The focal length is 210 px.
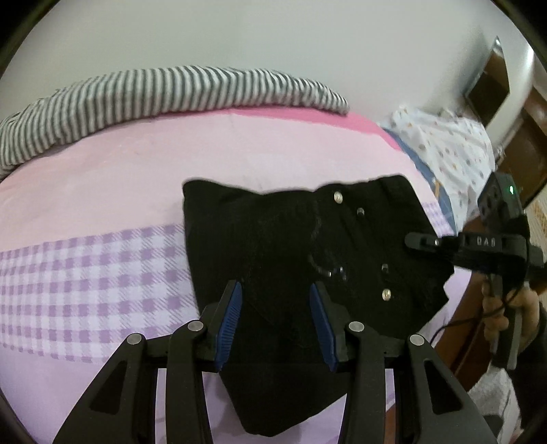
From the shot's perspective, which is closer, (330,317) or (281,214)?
(330,317)

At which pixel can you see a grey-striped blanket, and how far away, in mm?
(171, 92), 270 mm

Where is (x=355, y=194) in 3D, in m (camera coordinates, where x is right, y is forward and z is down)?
(0.089, 0.216, -0.040)

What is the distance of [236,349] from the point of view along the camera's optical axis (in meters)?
0.139

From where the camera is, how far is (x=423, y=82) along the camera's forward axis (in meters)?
0.593

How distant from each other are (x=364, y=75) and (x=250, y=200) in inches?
27.40

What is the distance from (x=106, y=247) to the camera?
17.1cm

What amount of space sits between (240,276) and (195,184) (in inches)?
3.92

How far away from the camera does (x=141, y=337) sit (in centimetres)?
6.6

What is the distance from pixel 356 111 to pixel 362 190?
2.113 ft

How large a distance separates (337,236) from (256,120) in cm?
29.7

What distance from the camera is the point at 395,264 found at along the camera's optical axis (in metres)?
0.194

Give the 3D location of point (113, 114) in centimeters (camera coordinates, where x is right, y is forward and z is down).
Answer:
(-26.9, 23.6, -19.7)

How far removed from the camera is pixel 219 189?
196 mm

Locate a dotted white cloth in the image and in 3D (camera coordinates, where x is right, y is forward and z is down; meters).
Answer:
[444,143], at (0.793, 0.670, -0.406)

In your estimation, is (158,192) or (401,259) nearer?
(401,259)

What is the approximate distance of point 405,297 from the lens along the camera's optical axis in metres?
0.182

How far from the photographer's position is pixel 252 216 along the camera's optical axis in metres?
0.183
